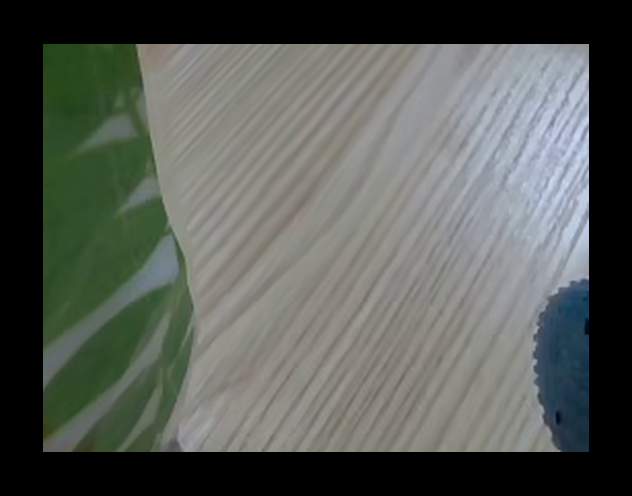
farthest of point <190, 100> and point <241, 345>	Point <190, 100>.
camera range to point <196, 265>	0.219 m.
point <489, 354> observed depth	0.223 m.
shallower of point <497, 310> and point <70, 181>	Point <70, 181>.
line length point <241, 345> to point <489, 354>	0.065 m.
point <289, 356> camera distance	0.211 m.
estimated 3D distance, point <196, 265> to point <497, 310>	0.082 m.
